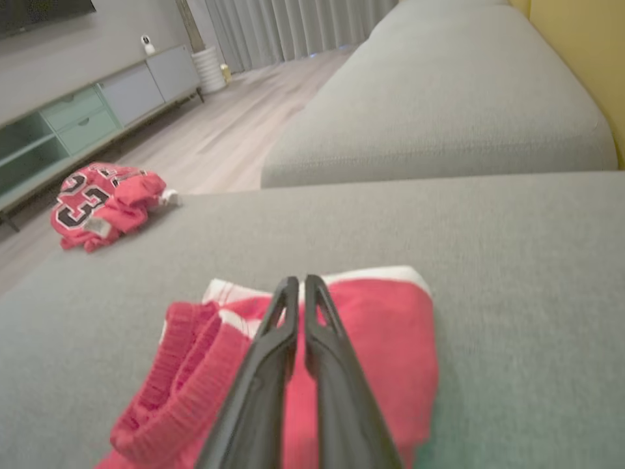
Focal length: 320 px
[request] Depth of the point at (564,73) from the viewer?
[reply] Roughly 58.2 centimetres.
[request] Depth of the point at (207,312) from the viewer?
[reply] Roughly 21.0 centimetres.
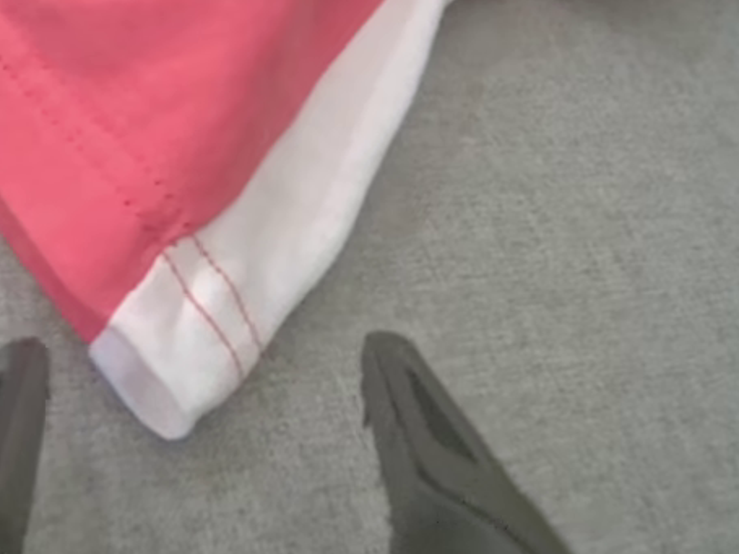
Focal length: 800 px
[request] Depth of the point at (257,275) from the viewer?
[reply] Roughly 11.6 centimetres.
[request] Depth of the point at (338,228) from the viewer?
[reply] Roughly 12.6 centimetres.
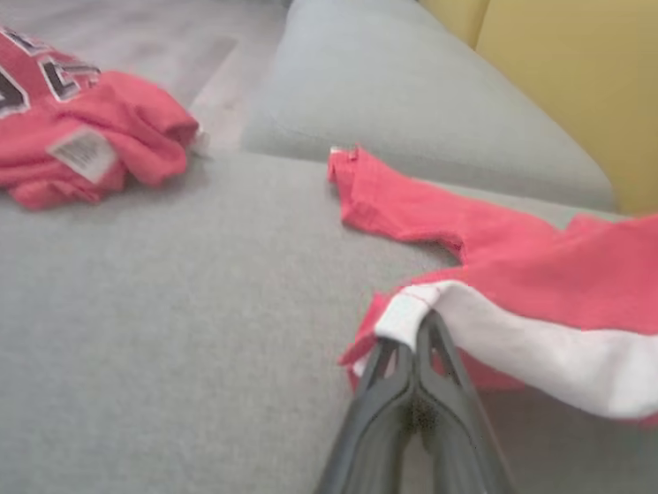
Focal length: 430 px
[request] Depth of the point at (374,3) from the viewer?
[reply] Roughly 150.3 centimetres.
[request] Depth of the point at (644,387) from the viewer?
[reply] Roughly 12.8 centimetres.
